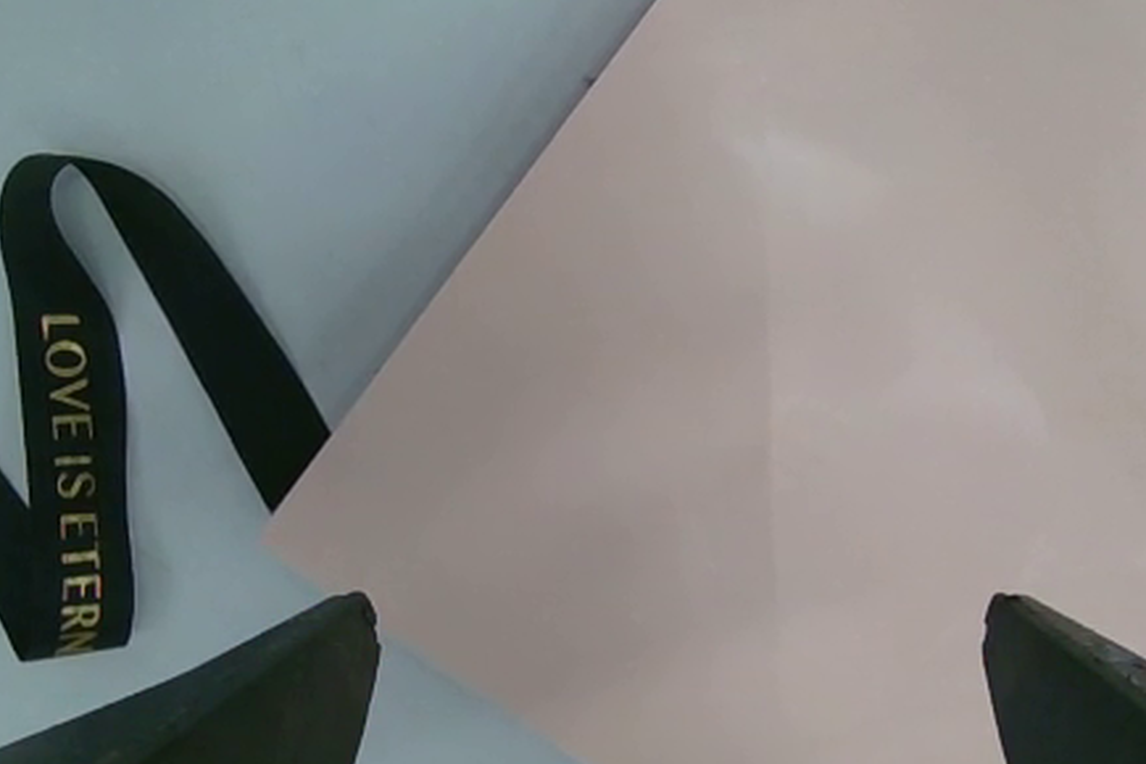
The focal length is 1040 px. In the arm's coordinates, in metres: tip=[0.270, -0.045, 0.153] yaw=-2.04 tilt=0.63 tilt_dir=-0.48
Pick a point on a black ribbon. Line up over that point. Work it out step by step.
Black ribbon: at (54, 554)
Spot straight below the gripper: (685, 433)
Gap right in the image: about -0.169 m
Gap up in the image: about -0.029 m
Image right, in the arm's axes = (cos(yaw), sin(yaw)) = (cos(-2.04), sin(-2.04)) = (-0.452, -0.892)
Image up, in the arm's axes = (-sin(yaw), cos(yaw)) = (0.892, -0.452)
Move = gap right * image right + gap up * image up = -0.169 * (-0.452, -0.892) + (-0.029) * (0.892, -0.452) = (0.051, 0.164) m
Goal = tip + move = (0.270, -0.045) + (0.051, 0.164) = (0.321, 0.119) m
Distance to move = sqrt(0.051^2 + 0.164^2) = 0.172 m
Lined up before moving (within 0.02 m)? 0.172 >= 0.02, so no
